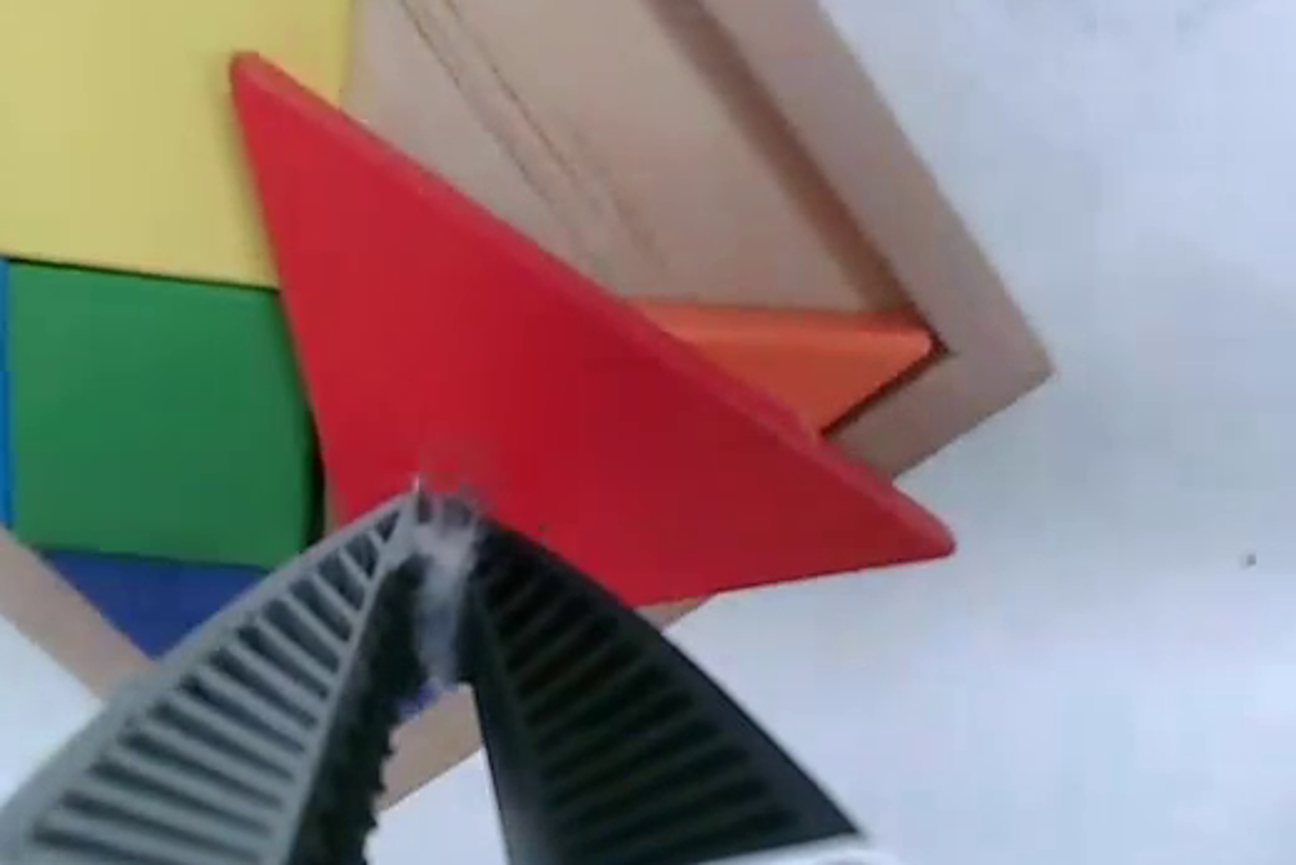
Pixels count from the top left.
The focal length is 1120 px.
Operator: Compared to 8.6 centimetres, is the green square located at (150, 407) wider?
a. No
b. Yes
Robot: a
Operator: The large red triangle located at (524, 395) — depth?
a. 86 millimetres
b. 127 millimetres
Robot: b
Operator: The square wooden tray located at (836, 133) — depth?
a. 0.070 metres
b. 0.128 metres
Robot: b
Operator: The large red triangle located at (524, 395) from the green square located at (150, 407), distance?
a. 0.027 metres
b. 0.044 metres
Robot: b
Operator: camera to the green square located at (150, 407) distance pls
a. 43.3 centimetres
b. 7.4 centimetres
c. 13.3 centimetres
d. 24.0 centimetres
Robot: c
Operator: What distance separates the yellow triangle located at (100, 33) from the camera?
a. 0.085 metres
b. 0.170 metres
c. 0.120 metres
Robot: c
